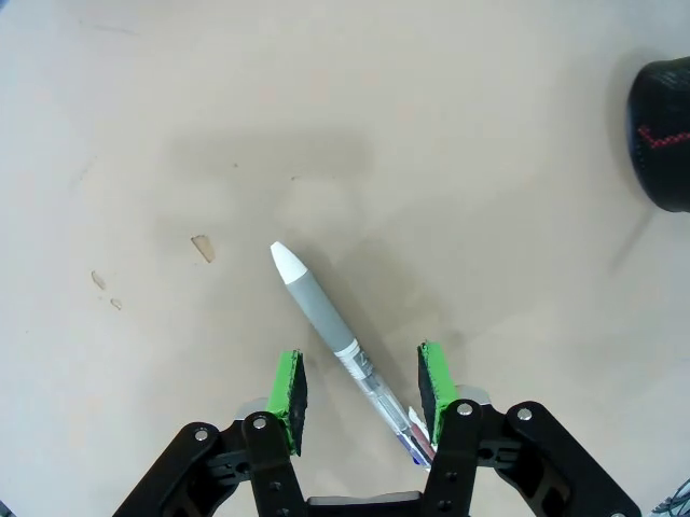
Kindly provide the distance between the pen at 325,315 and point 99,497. 21.9 cm
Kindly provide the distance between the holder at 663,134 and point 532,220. 7.9 cm
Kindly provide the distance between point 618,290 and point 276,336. 16.9 cm
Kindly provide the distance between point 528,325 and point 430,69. 12.1 cm
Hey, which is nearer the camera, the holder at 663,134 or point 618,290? the holder at 663,134
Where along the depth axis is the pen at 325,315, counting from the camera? 15.4 cm
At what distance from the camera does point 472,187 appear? 15.1 cm
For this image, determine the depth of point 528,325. 16.7 cm
